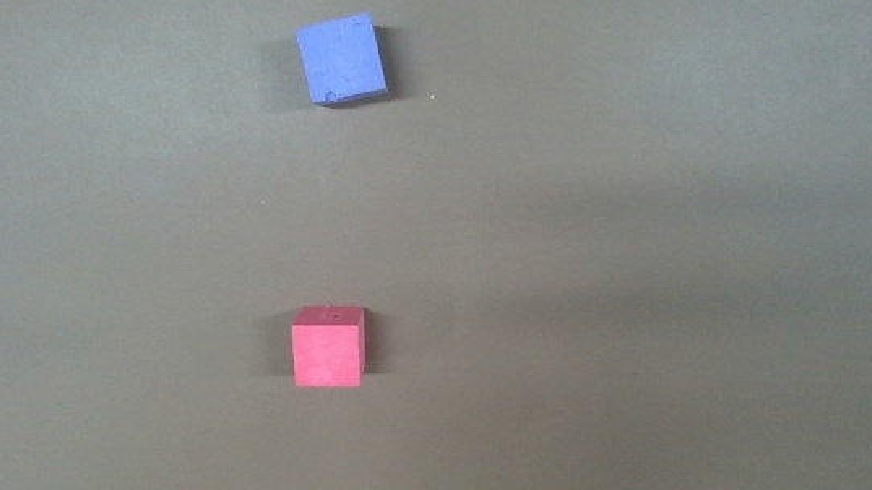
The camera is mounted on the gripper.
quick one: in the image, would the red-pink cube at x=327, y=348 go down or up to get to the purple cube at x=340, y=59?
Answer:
up
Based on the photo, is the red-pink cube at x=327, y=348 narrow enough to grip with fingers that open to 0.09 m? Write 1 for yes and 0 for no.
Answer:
1
